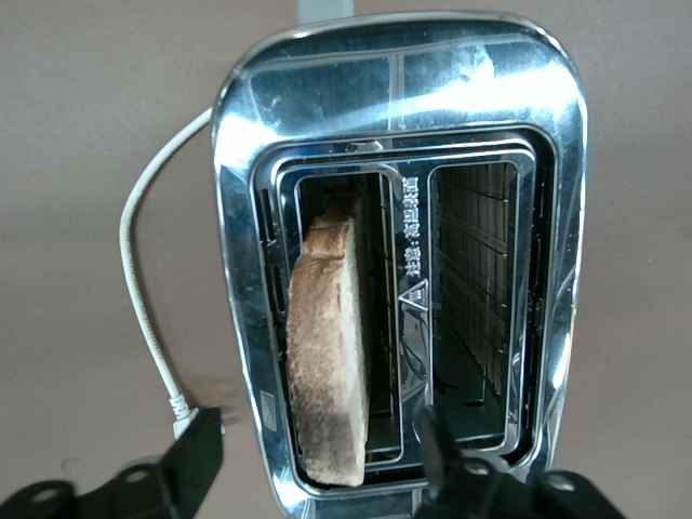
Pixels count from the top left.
which one closer to camera, the spot at (400,133) or the spot at (165,118)? spot at (400,133)
Which is closest to the camera between the toast slice near (329,356) and the spot at (395,418)? toast slice near (329,356)
Depth comparison between the spot at (170,180) and the spot at (108,427): which is farther? spot at (108,427)
how far away is the spot at (471,160) from the camera in this shot
Report lengths in centimeters. No need to be exact. Leave out the unit. 16
What's the distance to the spot at (85,147) from the camera position, in centimeters? No need to be exact. Leave out the unit. 32
what's the real distance the spot at (165,118) to the toast slice near (329,356)
Report lengths in centimeters. No need to be exact. Leave out the unit. 26
